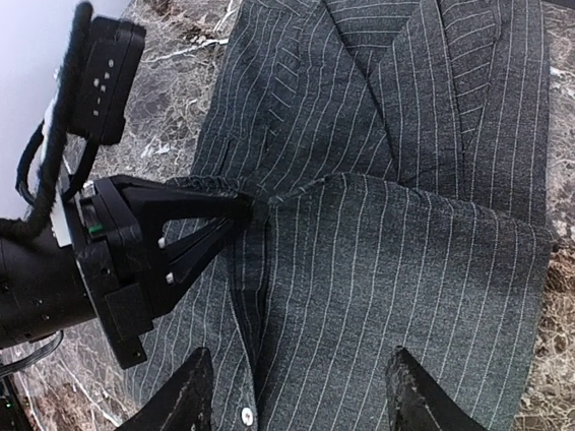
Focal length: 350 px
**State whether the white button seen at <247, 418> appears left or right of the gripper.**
Left, judging by the image.

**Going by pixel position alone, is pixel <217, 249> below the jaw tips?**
No.

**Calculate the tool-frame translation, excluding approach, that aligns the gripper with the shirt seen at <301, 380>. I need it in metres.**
It's 0.001 metres to the right and 0.090 metres down.

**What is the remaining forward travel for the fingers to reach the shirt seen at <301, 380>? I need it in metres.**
0.052 metres.

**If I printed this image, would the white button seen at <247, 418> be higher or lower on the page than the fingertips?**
In the image, the white button seen at <247, 418> appears lower than the fingertips.

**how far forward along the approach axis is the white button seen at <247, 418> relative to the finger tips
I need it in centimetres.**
Looks like 4.1 centimetres.

